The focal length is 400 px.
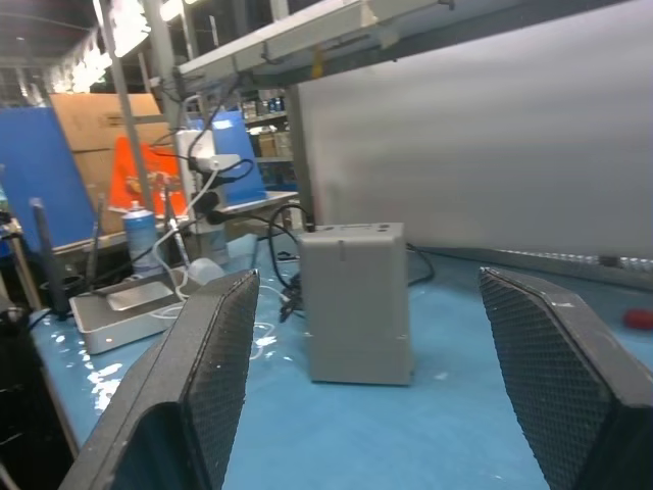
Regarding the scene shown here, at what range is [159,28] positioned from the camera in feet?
2.671

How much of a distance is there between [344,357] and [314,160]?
0.714 metres

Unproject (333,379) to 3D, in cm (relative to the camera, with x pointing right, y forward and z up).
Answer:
(0.2, 46.8, -15.6)

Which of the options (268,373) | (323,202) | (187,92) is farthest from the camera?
(323,202)

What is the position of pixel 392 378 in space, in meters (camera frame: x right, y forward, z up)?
(0.069, 0.455, -0.151)

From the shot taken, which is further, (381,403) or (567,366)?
(381,403)

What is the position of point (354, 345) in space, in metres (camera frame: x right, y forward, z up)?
(0.026, 0.454, -0.113)

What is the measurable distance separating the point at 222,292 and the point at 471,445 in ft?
1.158

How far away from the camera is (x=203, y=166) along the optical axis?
2.629 feet

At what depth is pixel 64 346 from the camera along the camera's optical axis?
2.080 ft

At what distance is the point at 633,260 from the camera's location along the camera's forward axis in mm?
690

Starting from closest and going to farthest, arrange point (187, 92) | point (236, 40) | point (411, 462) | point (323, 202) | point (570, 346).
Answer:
point (570, 346) → point (411, 462) → point (236, 40) → point (187, 92) → point (323, 202)

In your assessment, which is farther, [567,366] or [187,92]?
[187,92]

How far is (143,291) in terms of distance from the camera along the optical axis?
0.766 meters

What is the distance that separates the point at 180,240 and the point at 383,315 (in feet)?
1.812

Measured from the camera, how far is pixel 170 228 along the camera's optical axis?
83.9 centimetres

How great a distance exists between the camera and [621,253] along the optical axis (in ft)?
2.278

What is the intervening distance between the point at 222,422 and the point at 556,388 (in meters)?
0.062

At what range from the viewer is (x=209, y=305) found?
0.079m

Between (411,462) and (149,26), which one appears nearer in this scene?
(411,462)

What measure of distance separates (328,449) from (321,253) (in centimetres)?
19.4

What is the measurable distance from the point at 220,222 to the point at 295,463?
0.624 meters

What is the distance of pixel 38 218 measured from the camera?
0.639 metres
